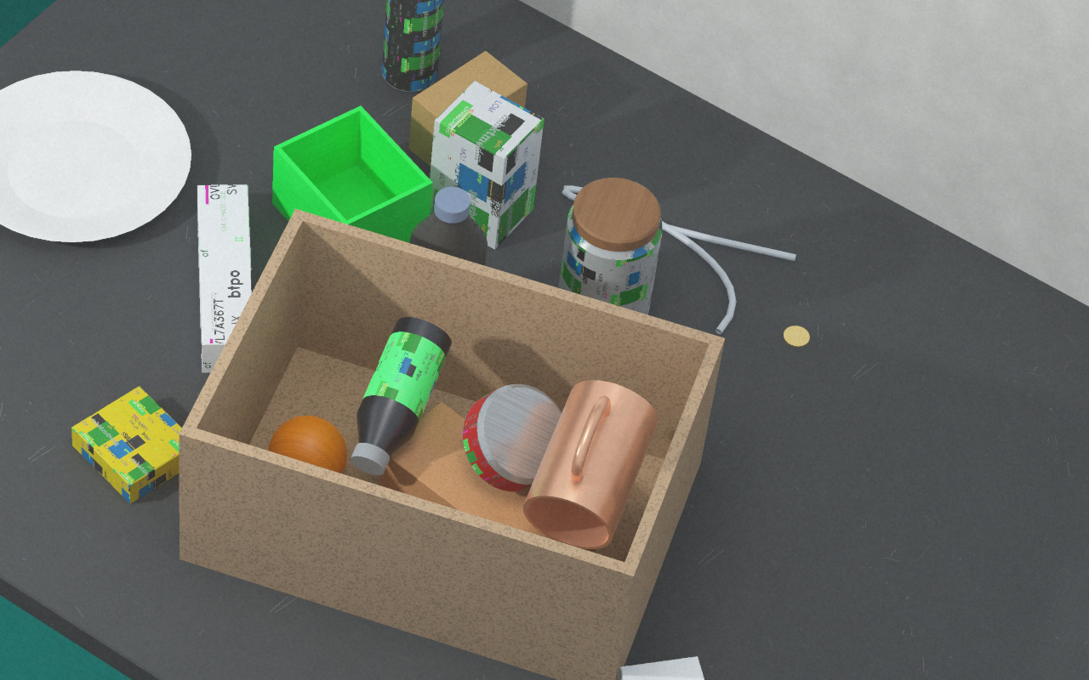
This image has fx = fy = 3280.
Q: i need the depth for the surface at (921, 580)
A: 9.1 ft
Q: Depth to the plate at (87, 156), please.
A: 9.9 ft
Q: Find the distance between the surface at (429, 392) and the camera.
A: 8.9 ft
